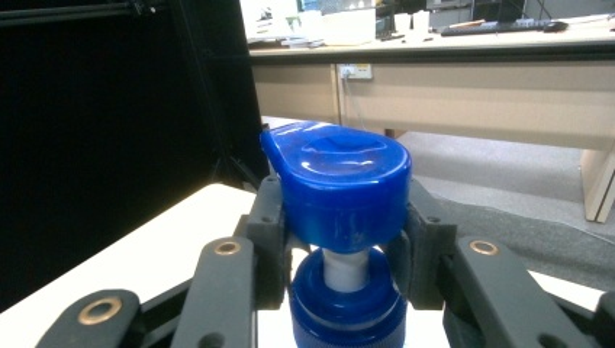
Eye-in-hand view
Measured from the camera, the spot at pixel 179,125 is 55.2 inches away.
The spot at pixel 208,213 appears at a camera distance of 23.6 inches.
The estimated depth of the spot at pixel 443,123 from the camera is 54.0 inches.
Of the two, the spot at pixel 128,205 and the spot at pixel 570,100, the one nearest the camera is the spot at pixel 570,100.
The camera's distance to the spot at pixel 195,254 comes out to 19.8 inches.
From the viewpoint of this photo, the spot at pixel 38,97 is 39.7 inches away.
